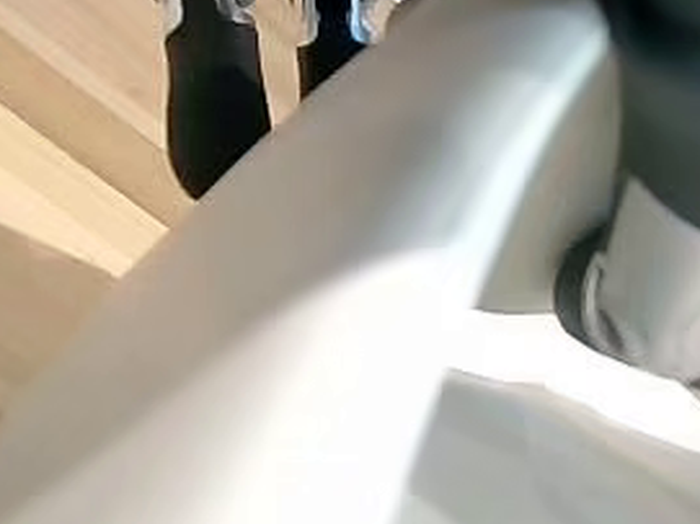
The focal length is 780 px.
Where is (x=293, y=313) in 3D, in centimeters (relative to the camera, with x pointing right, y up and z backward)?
(-0.4, -0.3, -5.5)

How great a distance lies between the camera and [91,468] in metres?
0.054

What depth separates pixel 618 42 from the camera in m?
0.063

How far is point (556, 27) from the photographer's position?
62 millimetres

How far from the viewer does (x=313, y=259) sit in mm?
56

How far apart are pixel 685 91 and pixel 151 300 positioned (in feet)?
0.153

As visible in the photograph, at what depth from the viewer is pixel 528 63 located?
6.1 cm

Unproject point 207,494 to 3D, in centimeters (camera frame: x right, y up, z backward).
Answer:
(-0.9, -1.4, -5.1)

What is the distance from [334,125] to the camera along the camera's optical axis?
0.209 feet

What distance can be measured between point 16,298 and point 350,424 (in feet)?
0.198

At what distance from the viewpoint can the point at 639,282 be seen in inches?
3.17

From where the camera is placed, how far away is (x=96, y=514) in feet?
0.171

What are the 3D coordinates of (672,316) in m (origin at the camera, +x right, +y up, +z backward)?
(0.034, -0.005, -0.081)

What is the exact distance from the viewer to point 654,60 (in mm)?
61

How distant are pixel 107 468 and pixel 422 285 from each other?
0.078 feet

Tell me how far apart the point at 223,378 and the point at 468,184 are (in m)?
0.022
